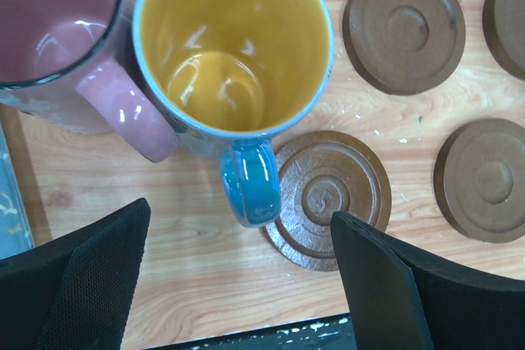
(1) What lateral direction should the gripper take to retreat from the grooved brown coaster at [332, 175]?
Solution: left
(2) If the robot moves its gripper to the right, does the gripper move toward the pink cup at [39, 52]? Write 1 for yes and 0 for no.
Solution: 0
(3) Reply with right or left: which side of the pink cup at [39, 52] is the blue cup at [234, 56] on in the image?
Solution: right
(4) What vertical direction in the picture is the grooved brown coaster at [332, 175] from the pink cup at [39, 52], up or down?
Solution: down
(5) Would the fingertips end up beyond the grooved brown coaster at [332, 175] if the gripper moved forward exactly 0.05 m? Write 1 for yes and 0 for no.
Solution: 0
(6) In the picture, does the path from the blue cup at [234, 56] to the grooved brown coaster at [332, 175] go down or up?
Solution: down
